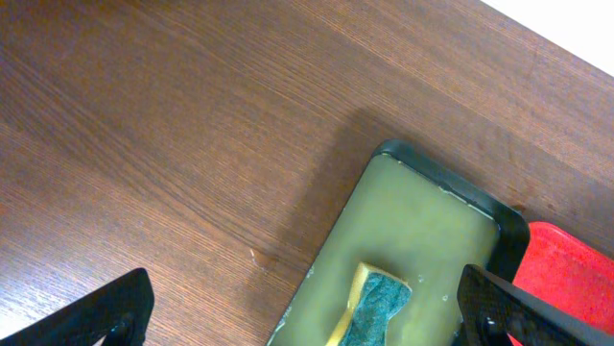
Q: At what distance from the camera does the sponge at (377, 307) appear in cm? No need to be exact. Just the number.
A: 30
Q: depth from camera for the point at (191, 113)
Give it in cm. No need to be exact. Just the number.
A: 34
Q: Distance of the point at (258, 109) from the lens in cm? No need to be exact. Just the number.
A: 35
Q: In this picture, how far from the camera is the point at (510, 170) in cm? No need to be exact. Just the number.
A: 38
Q: What distance is the point at (271, 22) from the camera at in cm? No need to be exact. Just the number.
A: 37
Q: What's the camera depth reading for the point at (531, 90) in cm? No need to be exact. Just the number.
A: 40
Q: Is the gap between the camera and the point at (157, 39) smaller than 20 centimeters?
A: no
Q: Estimate the camera's range to the point at (401, 259). Give it in cm. No need to be exact. Just the number.
A: 34
